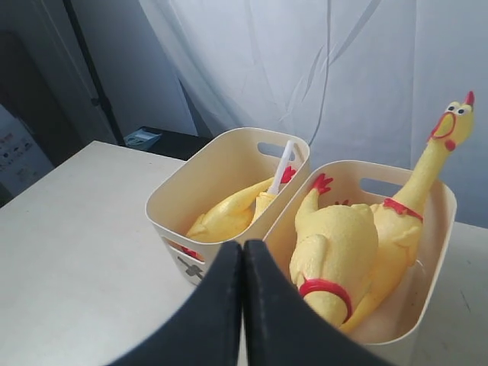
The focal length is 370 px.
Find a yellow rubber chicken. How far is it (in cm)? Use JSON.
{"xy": [399, 220], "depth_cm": 45.1}
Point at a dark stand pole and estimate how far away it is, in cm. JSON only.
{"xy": [102, 101], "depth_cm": 108.2}
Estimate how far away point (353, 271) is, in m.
0.360
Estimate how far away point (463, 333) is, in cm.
45.4
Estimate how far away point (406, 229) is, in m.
0.444
